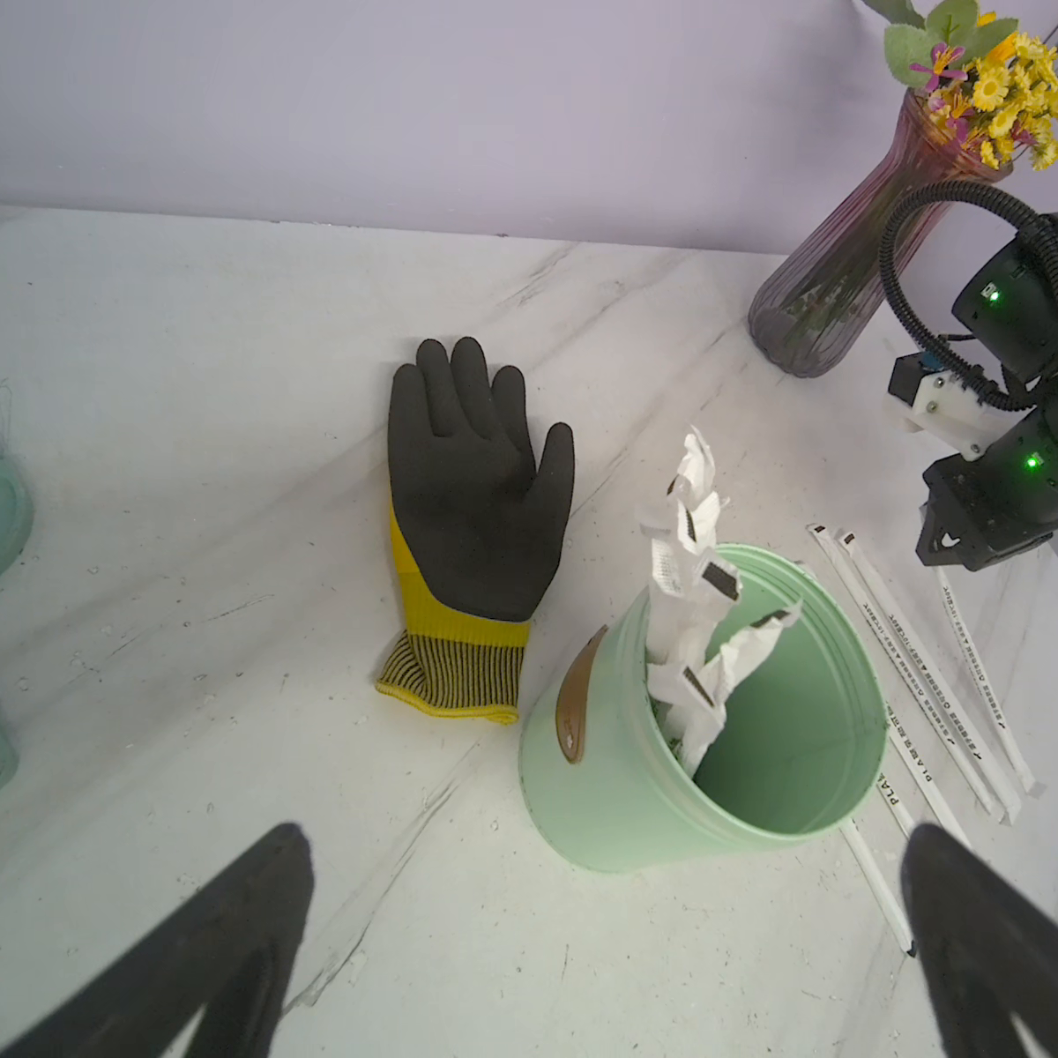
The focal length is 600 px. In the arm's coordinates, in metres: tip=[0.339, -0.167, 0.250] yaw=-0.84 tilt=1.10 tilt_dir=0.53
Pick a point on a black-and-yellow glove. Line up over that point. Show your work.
Black-and-yellow glove: pixel (478, 509)
Going straight down, the gripper lands at: (425, 920)
Error right in the image ≈ -0.007 m, ignoring height (the point only appears right of the landing spot because of the viewpoint)
Error up in the image ≈ 0.199 m
Image right, in the arm's axes = (cos(yaw), sin(yaw)) = (cos(-0.84), sin(-0.84)) = (0.667, -0.745)
Image up, in the arm's axes = (-sin(yaw), cos(yaw)) = (0.745, 0.667)
Move = error right × image right + error up × image up = -0.007 × (0.667, -0.745) + 0.199 × (0.745, 0.667) = (0.144, 0.138) m
Target = tip + move = (0.339, -0.167) + (0.144, 0.138) = (0.483, -0.029) m
Distance to move = √(0.144² + 0.138²) = 0.199 m
Lined up already (within 0.02 m)? 0.199 ≥ 0.02, so no
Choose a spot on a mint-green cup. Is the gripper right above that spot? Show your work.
Mint-green cup: pixel (813, 769)
Going straight down, the gripper lands at: (425, 920)
Error right in the image ≈ 0.134 m
Error up in the image ≈ 0.048 m
Image right, in the arm's axes = (cos(yaw), sin(yaw)) = (cos(-0.84), sin(-0.84)) = (0.667, -0.745)
Image up, in the arm's axes = (-sin(yaw), cos(yaw)) = (0.745, 0.667)
Move = error right × image right + error up × image up = 0.134 × (0.667, -0.745) + 0.048 × (0.745, 0.667) = (0.125, -0.068) m
Target = tip + move = (0.339, -0.167) + (0.125, -0.068) = (0.464, -0.235) m
Distance to move = √(0.125² + (-0.068)²) = 0.142 m
Lined up (within 0.02 m)? 0.142 ≥ 0.02, so no
